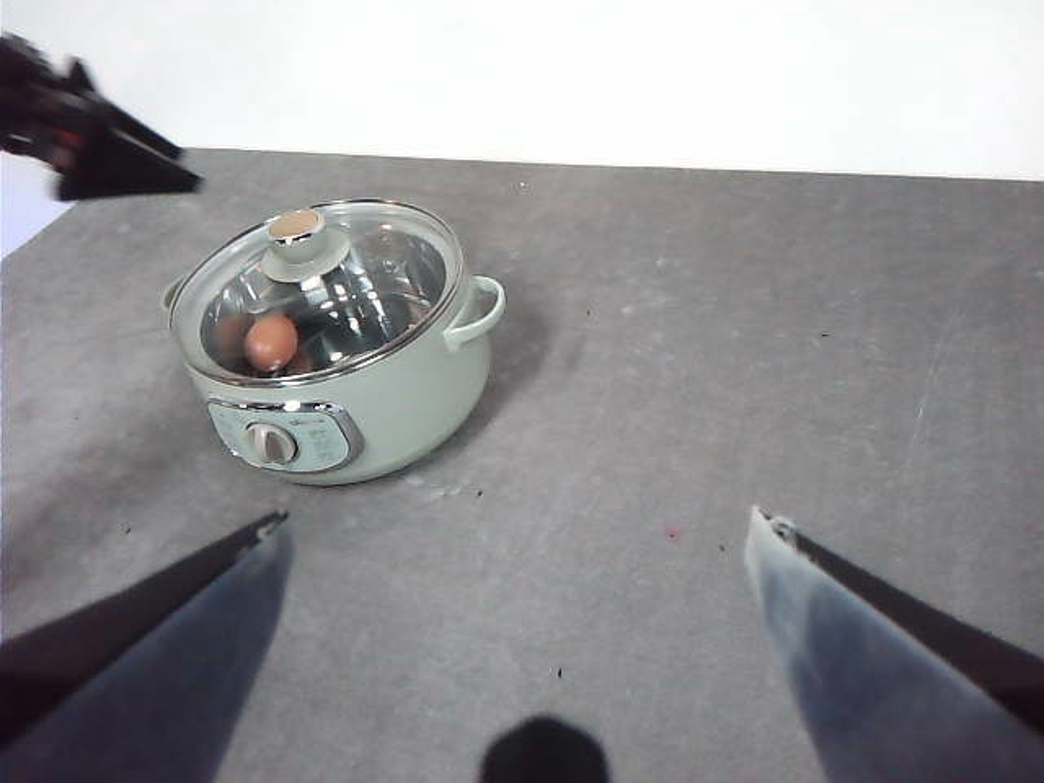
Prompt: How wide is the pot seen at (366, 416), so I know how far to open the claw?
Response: Maybe 23.3 cm.

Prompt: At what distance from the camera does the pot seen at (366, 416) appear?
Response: The camera is 54.7 cm from the pot seen at (366, 416).

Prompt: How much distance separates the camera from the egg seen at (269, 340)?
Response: It's 63.6 cm away.

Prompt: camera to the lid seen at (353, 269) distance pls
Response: Depth: 66.1 cm.

